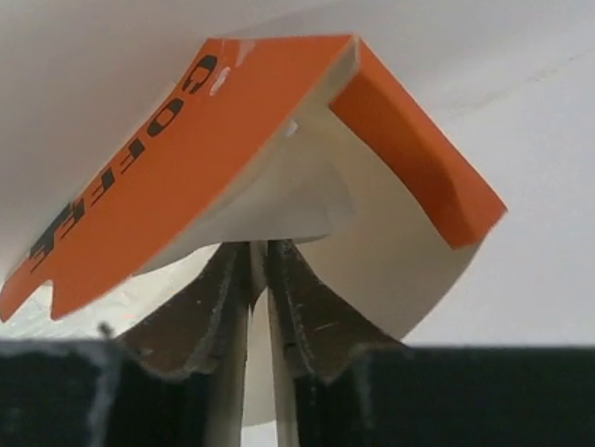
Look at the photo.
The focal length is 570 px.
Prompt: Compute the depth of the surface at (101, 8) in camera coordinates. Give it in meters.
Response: From where the picture was taken, the surface at (101, 8) is about 0.197 m away.

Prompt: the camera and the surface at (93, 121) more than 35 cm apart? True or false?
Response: False

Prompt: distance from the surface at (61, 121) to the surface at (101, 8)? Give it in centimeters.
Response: As the crow flies, the surface at (61, 121) to the surface at (101, 8) is 4.4 cm.

